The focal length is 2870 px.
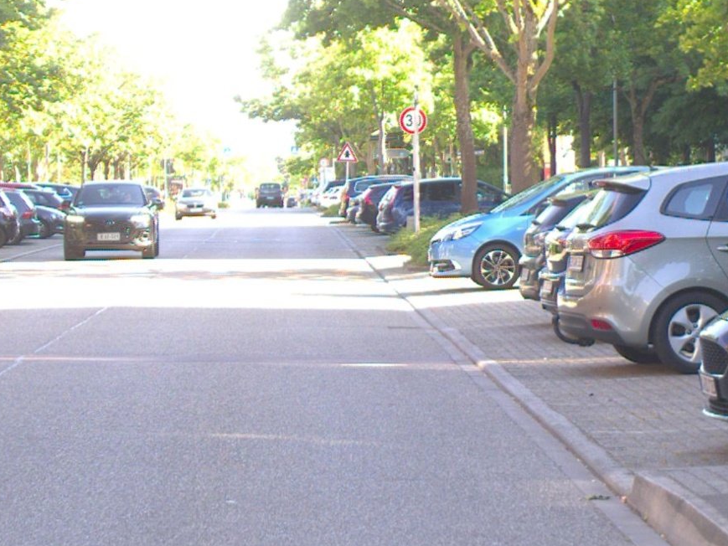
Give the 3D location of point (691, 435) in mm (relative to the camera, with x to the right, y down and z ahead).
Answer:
(1875, 928, 16471)

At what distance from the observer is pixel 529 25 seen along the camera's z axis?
6175 cm

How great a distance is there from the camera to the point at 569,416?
18378 millimetres

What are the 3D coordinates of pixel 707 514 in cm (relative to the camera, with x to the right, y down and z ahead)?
(146, 102, 1222)

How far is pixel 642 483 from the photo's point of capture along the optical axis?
1438 centimetres

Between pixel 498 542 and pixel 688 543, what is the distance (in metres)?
0.84

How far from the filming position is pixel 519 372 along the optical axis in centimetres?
2273

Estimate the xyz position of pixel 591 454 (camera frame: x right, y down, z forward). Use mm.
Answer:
(1289, 1019, 16267)

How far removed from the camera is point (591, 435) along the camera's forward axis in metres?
16.9

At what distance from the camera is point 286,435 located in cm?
1696

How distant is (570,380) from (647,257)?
3.56 ft

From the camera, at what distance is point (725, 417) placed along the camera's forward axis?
1761cm

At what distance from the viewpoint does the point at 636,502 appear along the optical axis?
13.8 m

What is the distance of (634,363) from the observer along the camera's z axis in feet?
75.1
